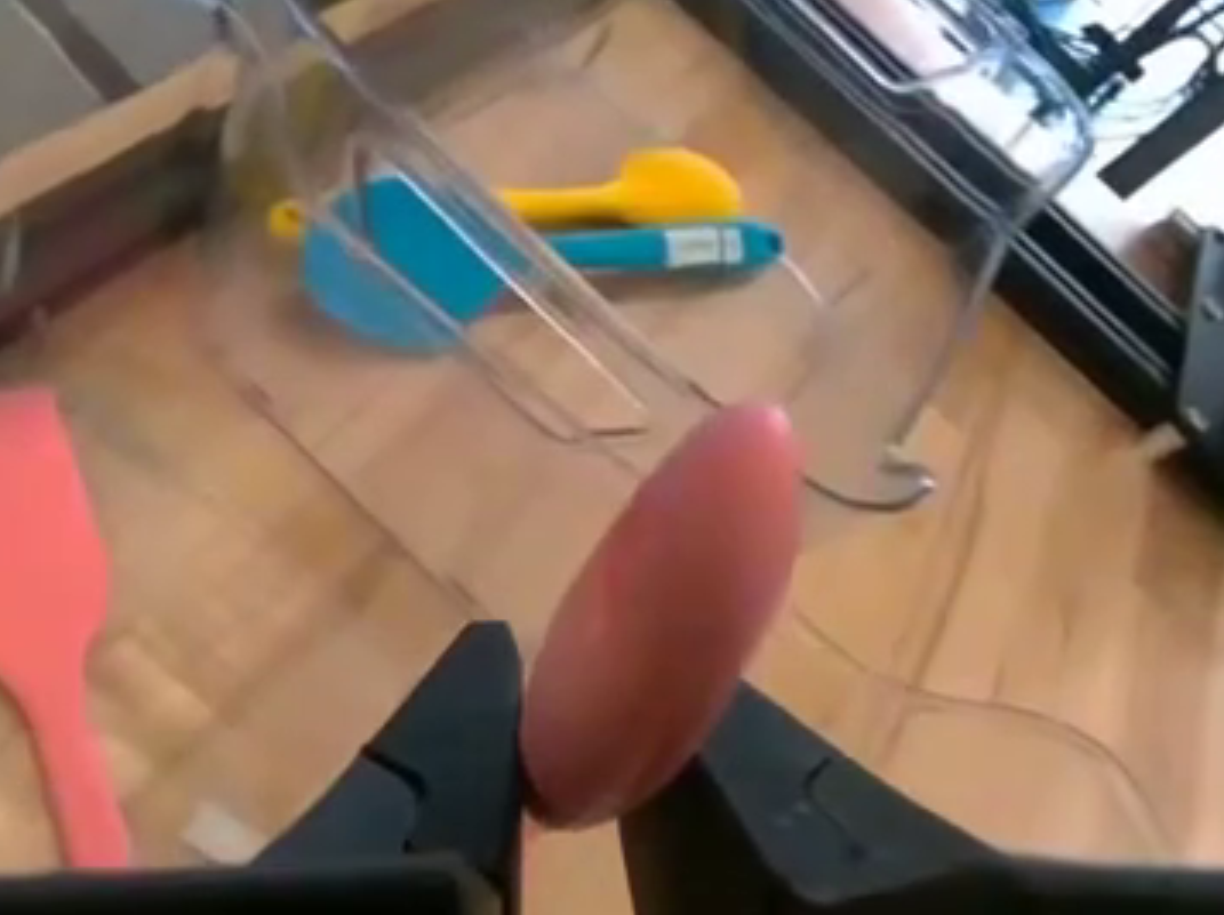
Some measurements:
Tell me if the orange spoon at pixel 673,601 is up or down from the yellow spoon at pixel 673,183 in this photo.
down

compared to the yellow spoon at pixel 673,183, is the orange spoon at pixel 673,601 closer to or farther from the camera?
closer

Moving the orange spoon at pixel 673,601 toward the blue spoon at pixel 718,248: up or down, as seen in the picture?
up

